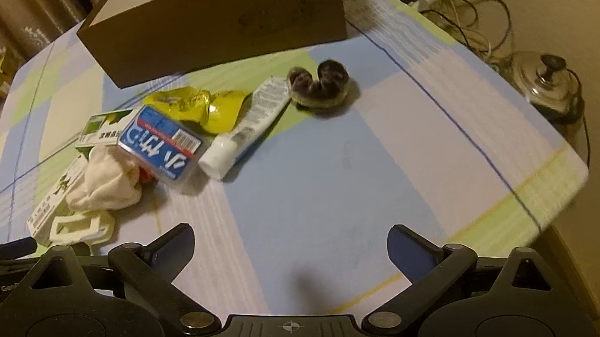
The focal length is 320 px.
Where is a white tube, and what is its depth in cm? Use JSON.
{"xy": [248, 124], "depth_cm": 31.3}
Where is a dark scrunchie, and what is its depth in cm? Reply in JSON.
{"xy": [319, 82], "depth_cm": 29.1}
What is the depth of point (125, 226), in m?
0.296
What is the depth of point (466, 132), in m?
0.267
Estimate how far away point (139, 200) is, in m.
0.309
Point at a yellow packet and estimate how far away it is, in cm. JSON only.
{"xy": [205, 106], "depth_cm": 31.8}
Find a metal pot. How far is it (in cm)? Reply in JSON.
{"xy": [548, 82], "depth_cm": 43.6}
